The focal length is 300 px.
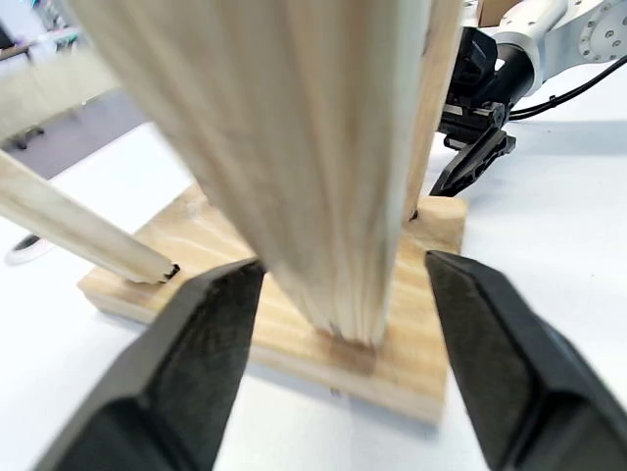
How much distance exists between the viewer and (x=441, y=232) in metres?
0.200

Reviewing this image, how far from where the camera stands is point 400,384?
141 mm

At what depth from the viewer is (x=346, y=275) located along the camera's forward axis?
85 mm

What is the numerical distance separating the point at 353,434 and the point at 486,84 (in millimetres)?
279

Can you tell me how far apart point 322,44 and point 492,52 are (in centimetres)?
27.1

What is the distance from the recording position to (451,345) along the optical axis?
79 millimetres

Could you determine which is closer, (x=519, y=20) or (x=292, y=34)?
(x=292, y=34)

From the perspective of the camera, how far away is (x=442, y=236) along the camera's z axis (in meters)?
0.196

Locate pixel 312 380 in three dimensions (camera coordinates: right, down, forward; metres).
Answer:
(-0.011, 0.074, 0.168)

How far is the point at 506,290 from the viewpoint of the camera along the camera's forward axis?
0.067 m

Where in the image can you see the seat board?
[421, 373]

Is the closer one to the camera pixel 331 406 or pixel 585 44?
pixel 331 406

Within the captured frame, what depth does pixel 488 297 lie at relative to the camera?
0.210 ft

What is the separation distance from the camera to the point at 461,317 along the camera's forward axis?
73mm

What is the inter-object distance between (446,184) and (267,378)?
0.662 ft

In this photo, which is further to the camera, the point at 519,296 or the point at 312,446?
the point at 312,446

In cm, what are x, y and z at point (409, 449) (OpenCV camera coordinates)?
(3.7, 9.5, 14.2)

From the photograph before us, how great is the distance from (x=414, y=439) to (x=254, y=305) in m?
0.113
